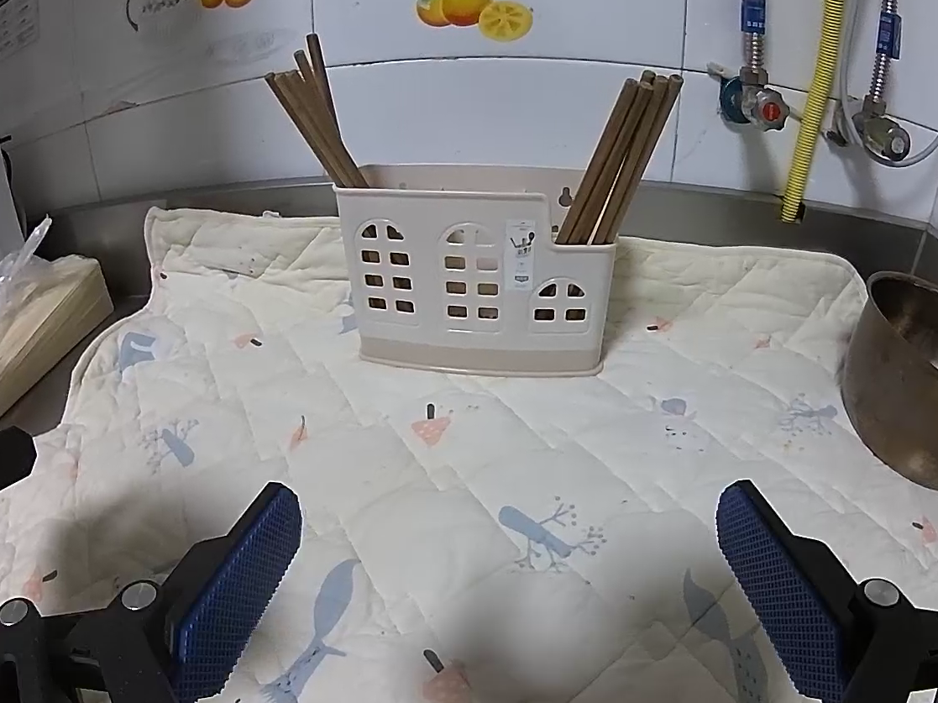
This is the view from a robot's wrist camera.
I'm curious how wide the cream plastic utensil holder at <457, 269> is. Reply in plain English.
18.7cm or so.
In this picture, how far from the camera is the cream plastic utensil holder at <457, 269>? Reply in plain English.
Approximately 34.7cm.
